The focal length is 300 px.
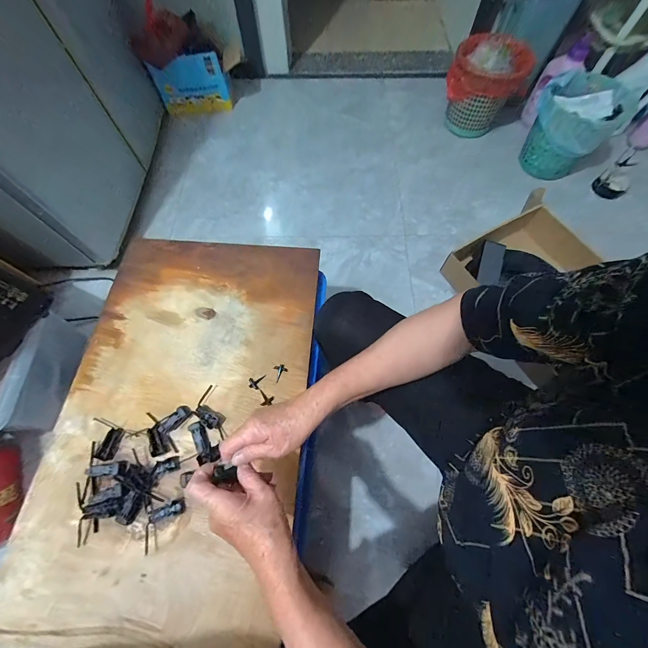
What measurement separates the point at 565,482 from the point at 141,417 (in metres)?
0.547

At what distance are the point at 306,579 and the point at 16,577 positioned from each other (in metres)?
0.426

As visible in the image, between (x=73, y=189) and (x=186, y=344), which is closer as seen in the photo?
(x=186, y=344)

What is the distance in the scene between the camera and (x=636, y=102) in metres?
0.932

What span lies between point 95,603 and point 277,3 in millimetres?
1749

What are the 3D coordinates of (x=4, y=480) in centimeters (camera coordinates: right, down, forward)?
(-71.8, 35.2, 68.3)

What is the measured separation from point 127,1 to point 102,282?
0.880 m

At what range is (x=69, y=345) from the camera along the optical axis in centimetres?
84.2

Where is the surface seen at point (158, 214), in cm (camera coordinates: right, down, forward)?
(-56.2, -37.1, 103.4)

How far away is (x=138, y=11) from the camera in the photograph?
3.201 ft

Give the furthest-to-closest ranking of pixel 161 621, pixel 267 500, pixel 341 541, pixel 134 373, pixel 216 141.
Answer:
1. pixel 216 141
2. pixel 341 541
3. pixel 134 373
4. pixel 161 621
5. pixel 267 500

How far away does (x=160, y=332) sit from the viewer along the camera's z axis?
0.554m

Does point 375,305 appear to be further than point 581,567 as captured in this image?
Yes

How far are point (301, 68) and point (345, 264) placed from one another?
1.024 metres

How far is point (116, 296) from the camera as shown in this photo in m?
0.581

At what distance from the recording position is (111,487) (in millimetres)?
445

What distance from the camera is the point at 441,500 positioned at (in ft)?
1.299

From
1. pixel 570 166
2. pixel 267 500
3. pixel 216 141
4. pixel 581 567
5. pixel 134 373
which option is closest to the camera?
pixel 581 567

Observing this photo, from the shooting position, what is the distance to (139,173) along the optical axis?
1025 millimetres

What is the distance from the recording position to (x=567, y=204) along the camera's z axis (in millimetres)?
1100

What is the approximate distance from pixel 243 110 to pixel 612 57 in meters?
1.266

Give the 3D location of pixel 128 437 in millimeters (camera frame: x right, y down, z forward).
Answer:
(-308, 179, 479)

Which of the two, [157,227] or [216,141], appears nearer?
[157,227]
